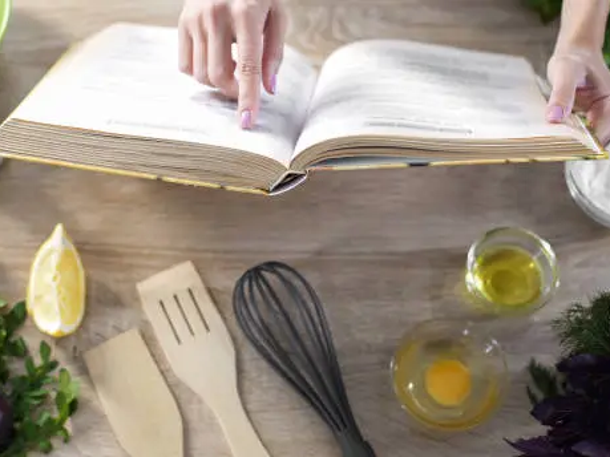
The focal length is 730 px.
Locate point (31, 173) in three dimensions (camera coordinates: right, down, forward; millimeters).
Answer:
(-321, -65, 855)

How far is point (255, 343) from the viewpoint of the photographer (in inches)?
30.9

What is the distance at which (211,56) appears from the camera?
77 centimetres

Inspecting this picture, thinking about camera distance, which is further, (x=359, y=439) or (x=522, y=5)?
(x=522, y=5)

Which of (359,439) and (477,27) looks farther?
(477,27)

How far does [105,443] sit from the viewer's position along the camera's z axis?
2.47 ft

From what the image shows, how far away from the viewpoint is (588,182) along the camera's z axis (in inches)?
33.1

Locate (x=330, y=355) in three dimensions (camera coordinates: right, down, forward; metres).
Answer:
(0.03, 0.14, 0.78)

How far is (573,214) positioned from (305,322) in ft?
1.12

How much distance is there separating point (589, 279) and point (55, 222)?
0.61 m

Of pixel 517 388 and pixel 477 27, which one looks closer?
pixel 517 388

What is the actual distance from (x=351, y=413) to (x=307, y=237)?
0.67ft

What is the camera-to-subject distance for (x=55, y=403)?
2.50 feet

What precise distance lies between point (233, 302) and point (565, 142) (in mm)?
381

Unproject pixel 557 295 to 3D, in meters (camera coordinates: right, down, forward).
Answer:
(0.28, 0.07, 0.81)

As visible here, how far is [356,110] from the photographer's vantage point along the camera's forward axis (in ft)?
2.44

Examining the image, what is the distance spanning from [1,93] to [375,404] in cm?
58

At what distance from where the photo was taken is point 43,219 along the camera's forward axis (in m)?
0.84

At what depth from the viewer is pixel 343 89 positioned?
31.1 inches

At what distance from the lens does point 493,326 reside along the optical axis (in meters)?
0.81

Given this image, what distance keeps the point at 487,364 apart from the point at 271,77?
0.39 m
